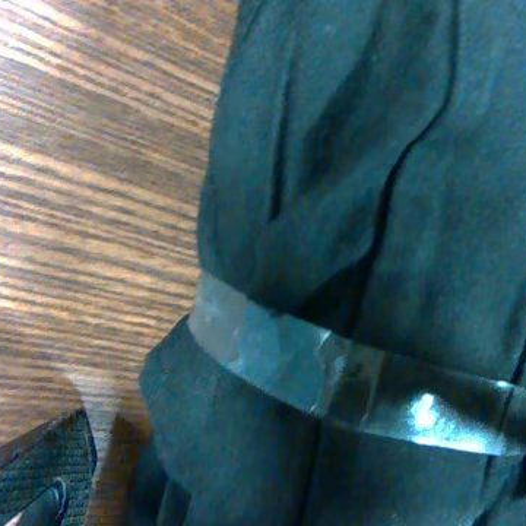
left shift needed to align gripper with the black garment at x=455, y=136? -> no
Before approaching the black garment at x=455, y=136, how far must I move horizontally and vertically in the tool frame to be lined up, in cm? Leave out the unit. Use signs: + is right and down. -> (2.2, -5.6)
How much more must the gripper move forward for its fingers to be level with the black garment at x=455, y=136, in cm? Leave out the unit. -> 1.6
